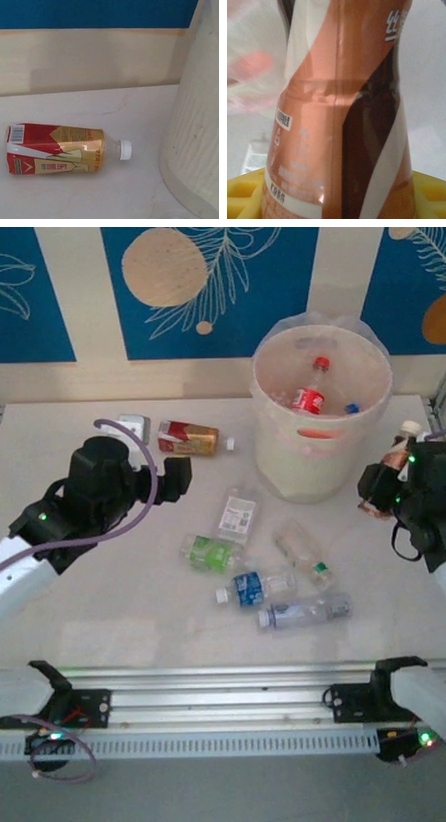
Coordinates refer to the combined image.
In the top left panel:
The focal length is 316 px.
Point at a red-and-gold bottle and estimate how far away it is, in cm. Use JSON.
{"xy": [56, 149], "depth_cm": 43.8}
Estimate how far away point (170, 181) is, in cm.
48.8
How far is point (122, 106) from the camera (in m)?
0.605
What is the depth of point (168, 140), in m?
0.471
